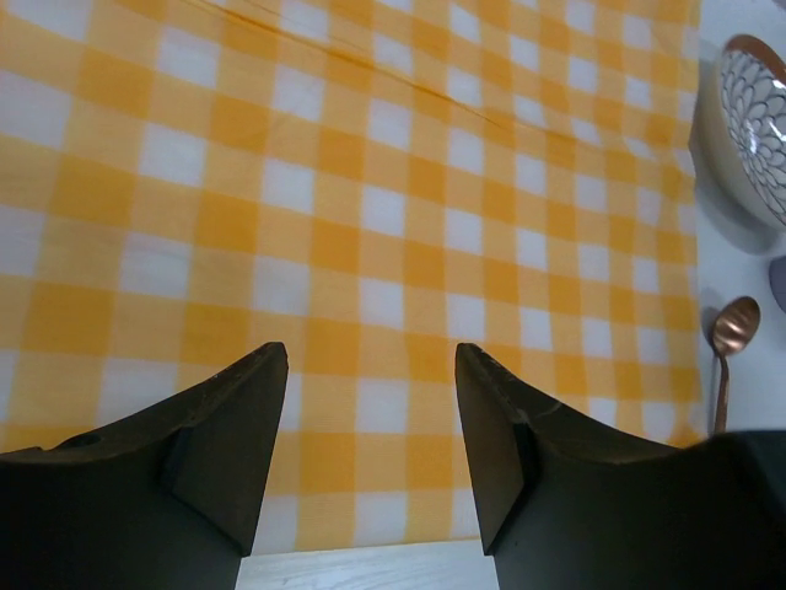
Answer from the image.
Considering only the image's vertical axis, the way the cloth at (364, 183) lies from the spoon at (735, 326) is up.
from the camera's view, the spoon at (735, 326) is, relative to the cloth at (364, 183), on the right.
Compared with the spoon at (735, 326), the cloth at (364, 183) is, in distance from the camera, closer.
